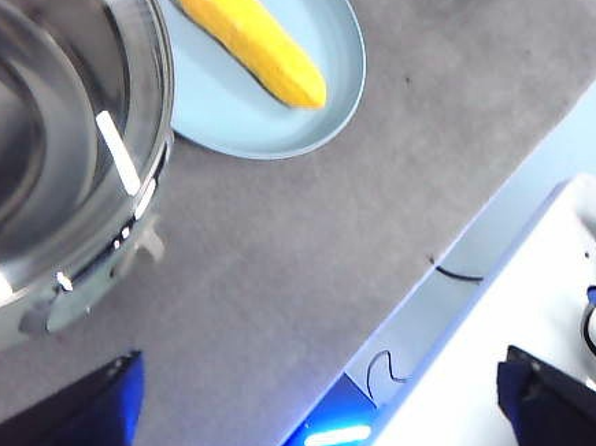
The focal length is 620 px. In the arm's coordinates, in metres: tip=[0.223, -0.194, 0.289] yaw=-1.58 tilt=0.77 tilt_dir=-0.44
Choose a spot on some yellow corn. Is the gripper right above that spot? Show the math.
Yellow corn: at (250, 32)
Spot straight below the gripper: (151, 425)
Offset right in the picture ≈ 0.041 m
Offset up in the picture ≈ 0.264 m
Picture right, in the arm's axes = (cos(yaw), sin(yaw)) = (cos(-1.58), sin(-1.58)) = (-0.009, -1.000)
Picture up, in the arm's axes = (-sin(yaw), cos(yaw)) = (1.000, -0.009)
Move = offset right × picture right + offset up × picture up = 0.041 × (-0.009, -1.000) + 0.264 × (1.000, -0.009) = (0.264, -0.043) m
New position = tip + move = (0.223, -0.194) + (0.264, -0.043) = (0.487, -0.237) m
Length of the move = √(0.264² + (-0.043)²) = 0.267 m
Lined up (within 0.02 m)? 0.267 ≥ 0.02, so no
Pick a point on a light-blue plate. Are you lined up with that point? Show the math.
Light-blue plate: at (328, 93)
Spot straight below the gripper: (151, 425)
Offset right in the picture ≈ 0.112 m
Offset up in the picture ≈ 0.249 m
Picture right, in the arm's axes = (cos(yaw), sin(yaw)) = (cos(-1.58), sin(-1.58)) = (-0.009, -1.000)
Picture up, in the arm's axes = (-sin(yaw), cos(yaw)) = (1.000, -0.009)
Move = offset right × picture right + offset up × picture up = 0.112 × (-0.009, -1.000) + 0.249 × (1.000, -0.009) = (0.248, -0.114) m
New position = tip + move = (0.223, -0.194) + (0.248, -0.114) = (0.471, -0.308) m
Length of the move = √(0.248² + (-0.114)²) = 0.273 m
Lined up (within 0.02 m)? 0.273 ≥ 0.02, so no
